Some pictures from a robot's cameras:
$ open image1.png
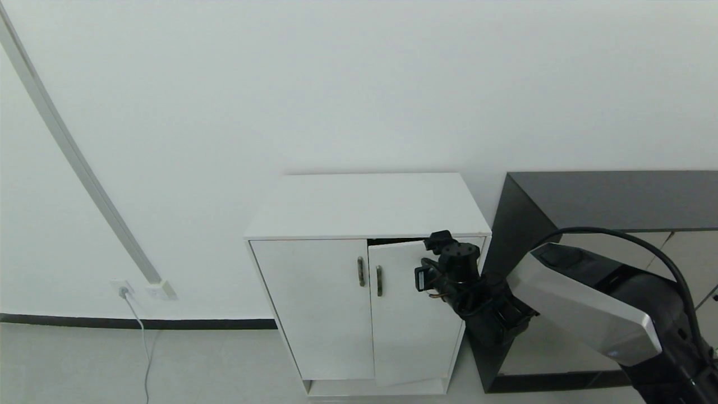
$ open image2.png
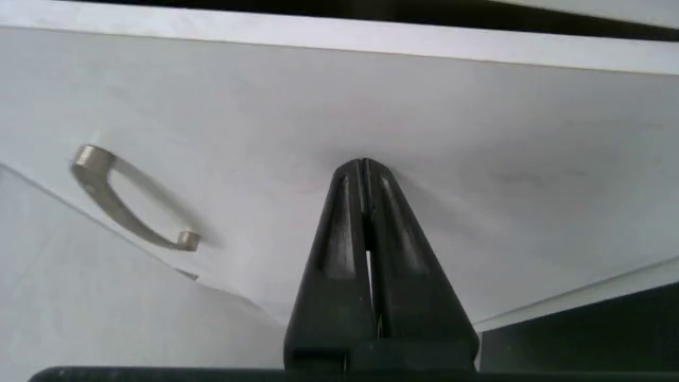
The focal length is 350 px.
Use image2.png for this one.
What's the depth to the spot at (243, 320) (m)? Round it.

0.83

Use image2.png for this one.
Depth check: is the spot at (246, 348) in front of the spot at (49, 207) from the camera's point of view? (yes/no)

yes

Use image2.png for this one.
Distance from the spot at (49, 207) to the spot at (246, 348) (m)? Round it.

0.72

